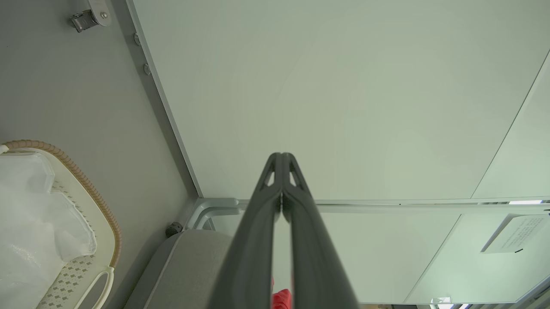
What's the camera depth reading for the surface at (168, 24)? 57.5 cm
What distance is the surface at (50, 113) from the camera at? 41.9 cm
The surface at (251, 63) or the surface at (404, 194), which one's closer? the surface at (251, 63)
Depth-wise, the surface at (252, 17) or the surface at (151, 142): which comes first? the surface at (252, 17)
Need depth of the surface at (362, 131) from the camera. 68.5 cm
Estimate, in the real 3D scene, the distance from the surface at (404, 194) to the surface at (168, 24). 99.8 cm
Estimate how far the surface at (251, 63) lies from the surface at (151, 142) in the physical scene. 45.3 cm
